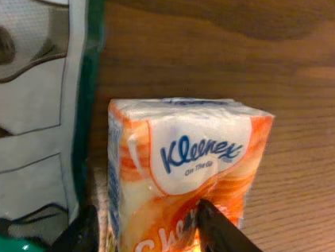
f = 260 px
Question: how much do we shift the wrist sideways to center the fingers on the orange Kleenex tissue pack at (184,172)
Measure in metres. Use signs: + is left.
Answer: -0.013

